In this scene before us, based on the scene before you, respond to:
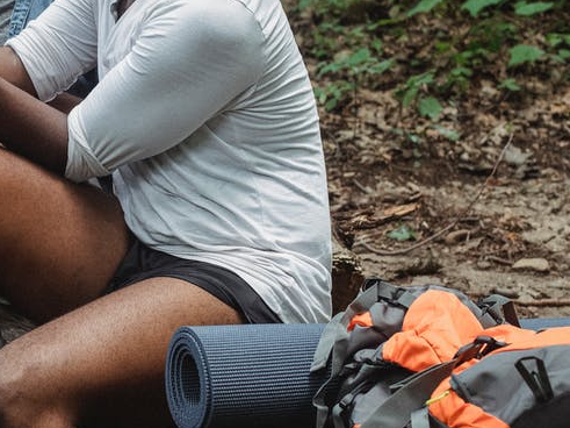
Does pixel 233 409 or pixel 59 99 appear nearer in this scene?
pixel 233 409

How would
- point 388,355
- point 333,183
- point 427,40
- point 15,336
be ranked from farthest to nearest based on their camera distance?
1. point 427,40
2. point 333,183
3. point 15,336
4. point 388,355

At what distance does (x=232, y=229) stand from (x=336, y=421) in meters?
0.54

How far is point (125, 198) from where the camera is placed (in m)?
2.53

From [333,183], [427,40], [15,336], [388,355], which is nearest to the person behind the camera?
[388,355]

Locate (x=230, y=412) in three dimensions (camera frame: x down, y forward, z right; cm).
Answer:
(40, 214, -11)

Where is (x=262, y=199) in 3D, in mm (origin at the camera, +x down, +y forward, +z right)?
(-34, 2448, -52)

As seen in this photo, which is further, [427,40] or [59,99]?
[427,40]

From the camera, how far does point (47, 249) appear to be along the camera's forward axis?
2.32 metres

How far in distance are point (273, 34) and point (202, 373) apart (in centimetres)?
78

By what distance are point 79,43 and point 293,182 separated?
2.43ft

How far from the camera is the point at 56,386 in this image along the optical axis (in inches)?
82.5

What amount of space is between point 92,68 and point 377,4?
12.5 ft

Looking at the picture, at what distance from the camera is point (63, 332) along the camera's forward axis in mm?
2153

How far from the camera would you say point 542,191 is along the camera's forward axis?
5.21 metres

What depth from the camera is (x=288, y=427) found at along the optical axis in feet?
7.57

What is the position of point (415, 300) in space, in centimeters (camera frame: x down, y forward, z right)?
(18, 221, 26)

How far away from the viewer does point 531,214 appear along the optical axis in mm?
5012

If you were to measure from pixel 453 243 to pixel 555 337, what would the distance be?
9.03 feet

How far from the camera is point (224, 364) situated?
82.7 inches

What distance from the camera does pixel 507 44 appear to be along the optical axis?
6.13 meters

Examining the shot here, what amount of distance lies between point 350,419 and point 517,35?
4472 mm
